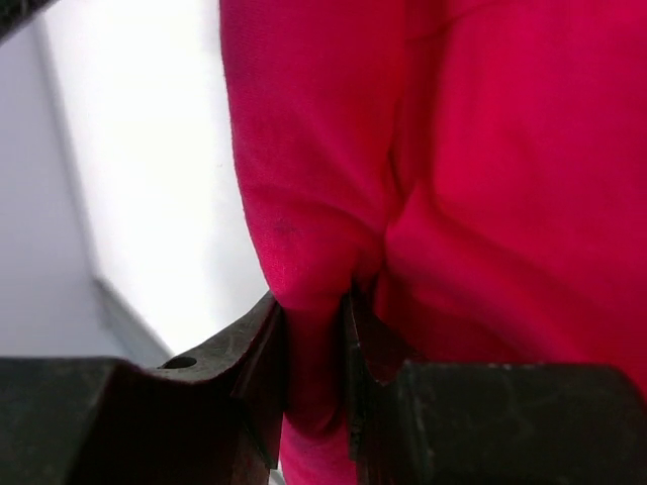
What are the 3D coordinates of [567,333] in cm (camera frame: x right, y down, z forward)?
(5.6, 2.2, 9.3)

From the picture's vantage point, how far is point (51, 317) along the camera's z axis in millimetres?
507

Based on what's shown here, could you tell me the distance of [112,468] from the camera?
3.5 cm

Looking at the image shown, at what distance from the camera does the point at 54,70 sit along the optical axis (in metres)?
0.392

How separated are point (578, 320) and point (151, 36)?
0.254 meters

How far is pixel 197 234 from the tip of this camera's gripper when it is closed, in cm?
13.4

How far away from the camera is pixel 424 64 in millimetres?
110

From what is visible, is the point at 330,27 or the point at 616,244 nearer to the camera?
the point at 616,244

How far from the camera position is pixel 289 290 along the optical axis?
0.382 feet

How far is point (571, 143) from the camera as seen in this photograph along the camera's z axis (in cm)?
8.7

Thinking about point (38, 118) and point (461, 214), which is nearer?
point (461, 214)

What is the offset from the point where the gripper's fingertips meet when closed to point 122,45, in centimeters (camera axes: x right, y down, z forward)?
(-13.3, -14.7, 11.1)

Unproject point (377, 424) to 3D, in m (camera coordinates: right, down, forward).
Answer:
(0.006, 0.024, 0.052)

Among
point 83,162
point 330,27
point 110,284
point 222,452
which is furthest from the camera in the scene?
point 110,284

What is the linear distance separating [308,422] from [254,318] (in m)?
0.046

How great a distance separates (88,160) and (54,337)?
27.4 centimetres

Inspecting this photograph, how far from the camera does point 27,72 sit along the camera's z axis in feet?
1.388

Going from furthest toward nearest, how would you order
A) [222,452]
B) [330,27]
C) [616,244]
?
[330,27], [616,244], [222,452]

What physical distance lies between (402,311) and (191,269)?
192 mm

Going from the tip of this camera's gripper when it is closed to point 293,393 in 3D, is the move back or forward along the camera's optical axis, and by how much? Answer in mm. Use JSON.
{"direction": "back", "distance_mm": 25}

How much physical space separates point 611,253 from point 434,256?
0.131ft

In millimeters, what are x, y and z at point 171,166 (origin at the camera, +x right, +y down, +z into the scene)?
(-103, -48, 255)

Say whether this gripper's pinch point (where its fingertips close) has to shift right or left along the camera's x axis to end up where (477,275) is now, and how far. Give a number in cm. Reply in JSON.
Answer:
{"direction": "right", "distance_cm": 4.3}

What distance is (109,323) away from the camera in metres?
0.523

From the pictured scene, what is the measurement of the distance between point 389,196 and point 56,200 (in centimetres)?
50.2

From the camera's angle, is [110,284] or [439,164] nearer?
[439,164]

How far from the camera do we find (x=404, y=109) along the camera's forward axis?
0.116 meters
